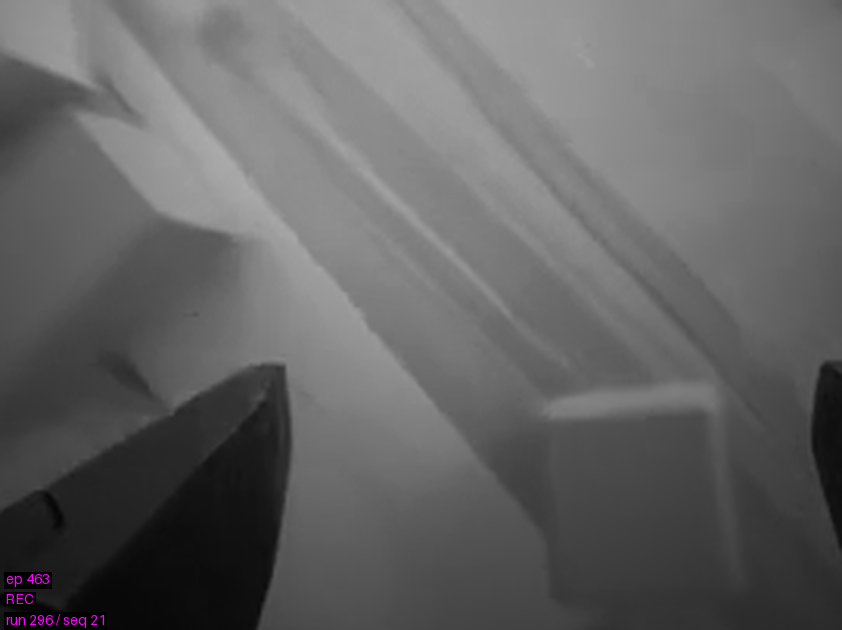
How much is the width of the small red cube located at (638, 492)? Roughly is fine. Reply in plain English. 3 cm
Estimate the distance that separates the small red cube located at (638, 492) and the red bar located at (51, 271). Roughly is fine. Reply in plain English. Roughly 11 cm in a straight line.
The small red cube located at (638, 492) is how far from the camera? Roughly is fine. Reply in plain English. About 17 cm.
